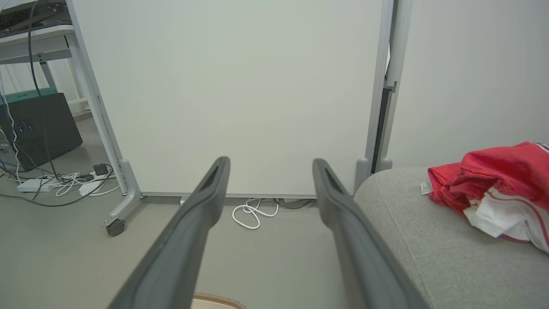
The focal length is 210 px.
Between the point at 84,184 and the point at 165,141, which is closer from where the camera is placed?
the point at 165,141

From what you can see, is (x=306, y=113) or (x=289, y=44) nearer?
(x=289, y=44)

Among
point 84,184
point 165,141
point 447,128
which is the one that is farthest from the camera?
point 84,184

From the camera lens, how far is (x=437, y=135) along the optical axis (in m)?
0.680

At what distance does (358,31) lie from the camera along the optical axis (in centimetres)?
58.6

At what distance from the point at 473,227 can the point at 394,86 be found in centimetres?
48.5

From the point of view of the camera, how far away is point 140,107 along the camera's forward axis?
2.514 feet

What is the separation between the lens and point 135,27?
64.9 centimetres

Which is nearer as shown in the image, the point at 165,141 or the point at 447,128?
the point at 447,128

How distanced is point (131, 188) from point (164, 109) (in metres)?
0.413

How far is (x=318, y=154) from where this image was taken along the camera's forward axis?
76.0 cm

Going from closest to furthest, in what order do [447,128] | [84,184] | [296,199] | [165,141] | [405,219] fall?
[405,219], [447,128], [165,141], [296,199], [84,184]

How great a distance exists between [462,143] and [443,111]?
143mm

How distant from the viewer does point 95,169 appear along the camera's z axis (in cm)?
123.2

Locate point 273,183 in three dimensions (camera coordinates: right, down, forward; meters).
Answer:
(0.005, 0.117, 0.838)

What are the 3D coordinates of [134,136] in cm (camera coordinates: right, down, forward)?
(-54.7, -6.9, 82.2)

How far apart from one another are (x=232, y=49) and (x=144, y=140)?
1.655 feet

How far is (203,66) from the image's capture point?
0.678 meters

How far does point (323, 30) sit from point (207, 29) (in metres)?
0.344

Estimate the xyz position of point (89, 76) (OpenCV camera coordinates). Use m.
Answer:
(-0.666, -0.283, 0.740)

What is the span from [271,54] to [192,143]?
0.435m

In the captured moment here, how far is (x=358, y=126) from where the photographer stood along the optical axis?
70.3cm

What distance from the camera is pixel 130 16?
0.636 m
